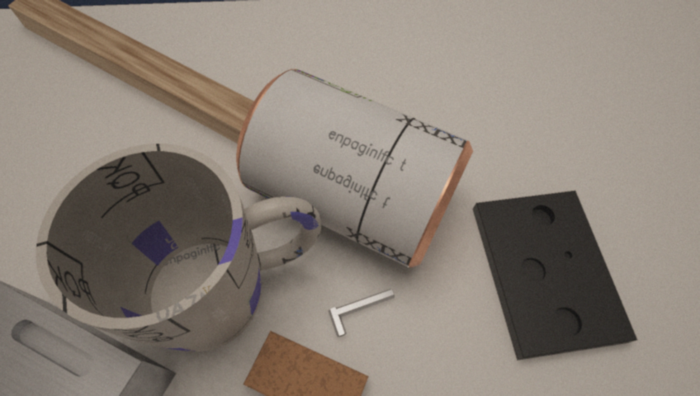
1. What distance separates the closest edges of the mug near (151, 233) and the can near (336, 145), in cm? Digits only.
0.6
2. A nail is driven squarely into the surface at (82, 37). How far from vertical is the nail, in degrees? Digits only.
0
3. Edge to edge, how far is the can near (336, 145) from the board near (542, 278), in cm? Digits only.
1.6
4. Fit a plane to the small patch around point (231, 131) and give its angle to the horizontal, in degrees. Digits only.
90
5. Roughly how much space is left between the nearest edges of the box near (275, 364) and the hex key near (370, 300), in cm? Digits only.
1.3
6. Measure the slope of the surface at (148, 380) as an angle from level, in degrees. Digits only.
90
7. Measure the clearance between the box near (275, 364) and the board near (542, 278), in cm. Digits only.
8.1
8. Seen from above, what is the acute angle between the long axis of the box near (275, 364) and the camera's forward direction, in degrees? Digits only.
69
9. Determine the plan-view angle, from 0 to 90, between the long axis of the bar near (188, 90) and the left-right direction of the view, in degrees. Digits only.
31
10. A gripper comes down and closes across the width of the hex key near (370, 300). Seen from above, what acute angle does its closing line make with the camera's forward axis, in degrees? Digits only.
20
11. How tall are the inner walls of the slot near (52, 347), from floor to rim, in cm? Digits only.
0.6
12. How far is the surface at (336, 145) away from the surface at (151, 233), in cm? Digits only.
10.7
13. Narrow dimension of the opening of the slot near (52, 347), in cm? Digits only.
0.9
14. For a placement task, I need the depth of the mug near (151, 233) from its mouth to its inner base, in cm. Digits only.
8.9
